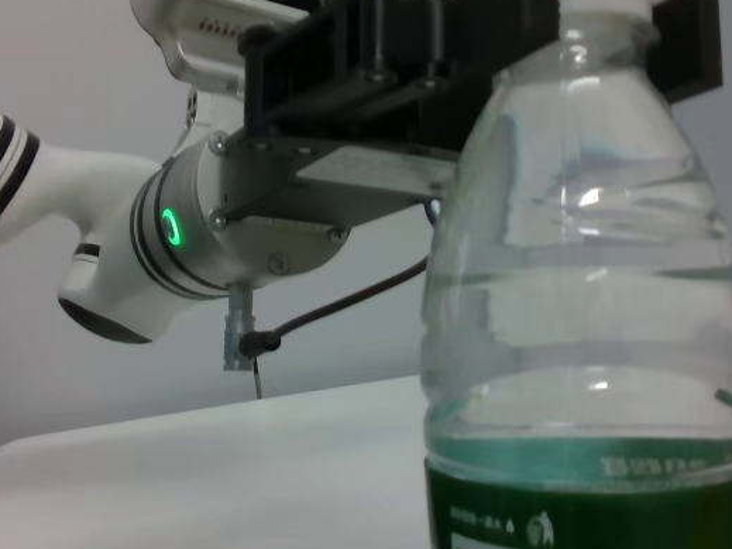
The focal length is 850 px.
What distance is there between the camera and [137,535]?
522 millimetres

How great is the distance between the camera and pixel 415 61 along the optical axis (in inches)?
5.84

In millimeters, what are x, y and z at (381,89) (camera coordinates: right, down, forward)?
(3, -33, 153)

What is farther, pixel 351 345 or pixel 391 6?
pixel 351 345

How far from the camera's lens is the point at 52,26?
66.5 cm

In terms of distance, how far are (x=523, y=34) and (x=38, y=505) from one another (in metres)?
0.54

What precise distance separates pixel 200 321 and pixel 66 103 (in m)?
0.21

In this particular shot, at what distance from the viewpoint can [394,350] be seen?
796mm

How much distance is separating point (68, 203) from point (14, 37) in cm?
33.4

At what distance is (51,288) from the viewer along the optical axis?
706 mm

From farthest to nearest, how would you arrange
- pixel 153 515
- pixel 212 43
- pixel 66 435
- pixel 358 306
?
pixel 358 306 > pixel 66 435 > pixel 153 515 > pixel 212 43

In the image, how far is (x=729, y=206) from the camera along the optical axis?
2.280ft

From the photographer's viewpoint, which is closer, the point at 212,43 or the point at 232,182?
the point at 232,182

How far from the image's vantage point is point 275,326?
2.501ft

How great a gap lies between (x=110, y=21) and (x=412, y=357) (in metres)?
0.39

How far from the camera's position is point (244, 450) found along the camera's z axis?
63.4cm

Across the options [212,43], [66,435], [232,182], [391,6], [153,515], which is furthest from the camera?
[66,435]

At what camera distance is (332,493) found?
1.822 feet

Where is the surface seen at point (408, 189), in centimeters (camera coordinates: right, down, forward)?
(1.1, -2.2, 22.0)

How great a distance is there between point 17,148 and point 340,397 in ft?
1.33

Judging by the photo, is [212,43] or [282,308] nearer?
[212,43]

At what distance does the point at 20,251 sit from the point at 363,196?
54.1 centimetres

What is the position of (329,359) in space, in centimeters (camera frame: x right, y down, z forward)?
(-3.4, 7.8, 78.5)
